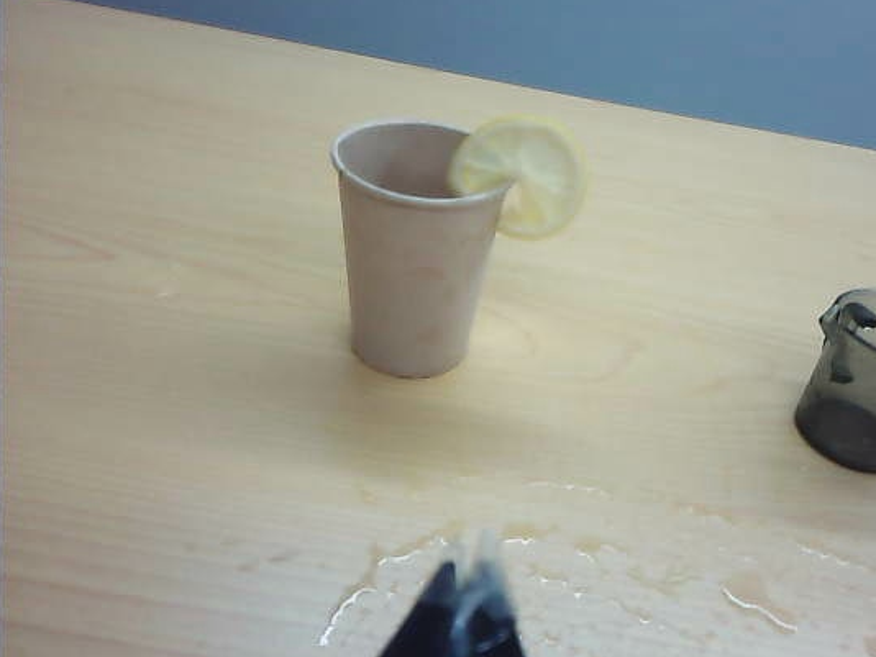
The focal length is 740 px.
Input: Assume the beige paper cup stays where it is. Does the gripper need to move right to align with it? True or false?
Output: False
Input: Straight-line distance from the fingertips of the gripper to the pale-yellow lemon slice: greater than 10 inches? True or false?
Output: False
